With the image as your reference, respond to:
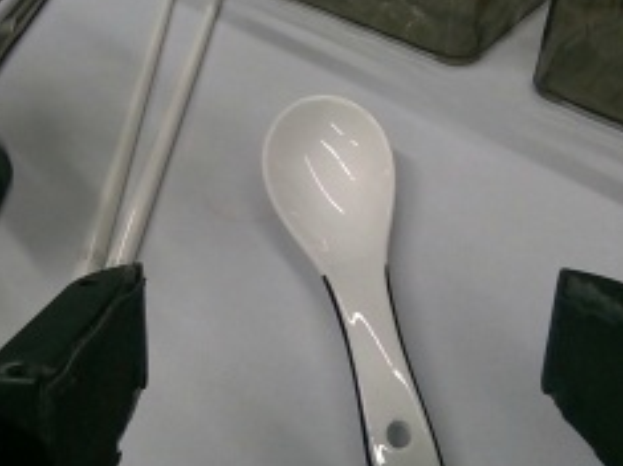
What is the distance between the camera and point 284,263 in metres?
0.184

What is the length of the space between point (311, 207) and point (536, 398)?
0.288 ft

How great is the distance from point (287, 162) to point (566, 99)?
105mm

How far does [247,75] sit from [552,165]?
0.129m

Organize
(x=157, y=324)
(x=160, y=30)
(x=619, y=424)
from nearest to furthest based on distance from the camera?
(x=619, y=424) < (x=157, y=324) < (x=160, y=30)

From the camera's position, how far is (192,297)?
0.589ft

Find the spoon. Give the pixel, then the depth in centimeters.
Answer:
(332, 178), 19.3 centimeters

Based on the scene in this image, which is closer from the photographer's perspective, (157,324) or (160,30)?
(157,324)

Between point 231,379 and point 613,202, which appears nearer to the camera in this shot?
point 231,379

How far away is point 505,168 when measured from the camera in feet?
0.649

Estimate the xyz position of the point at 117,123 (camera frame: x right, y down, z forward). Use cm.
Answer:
(-8.2, -4.6, 24.2)

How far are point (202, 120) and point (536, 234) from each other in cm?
13.4

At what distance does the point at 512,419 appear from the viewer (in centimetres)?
14.4

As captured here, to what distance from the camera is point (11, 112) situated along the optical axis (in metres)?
0.256

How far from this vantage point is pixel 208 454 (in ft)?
0.482

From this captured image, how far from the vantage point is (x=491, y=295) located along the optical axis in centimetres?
16.7

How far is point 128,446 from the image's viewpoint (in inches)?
5.92

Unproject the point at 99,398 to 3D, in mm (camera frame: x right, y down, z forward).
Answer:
(-28, 22, 73)
